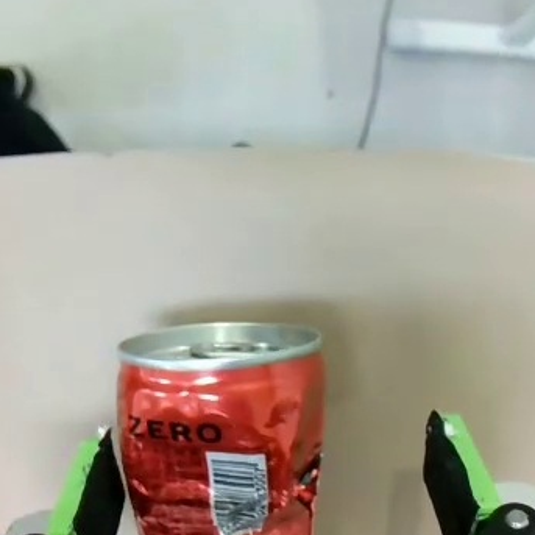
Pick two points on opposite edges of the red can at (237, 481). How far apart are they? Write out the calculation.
Real size ≈ 4.7 cm
Edge pixels: (127, 481), (317, 481)
Size in the image = 317 − 127 = 190 px
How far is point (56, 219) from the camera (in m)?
0.158
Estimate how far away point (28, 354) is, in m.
0.163
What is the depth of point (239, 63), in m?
1.069
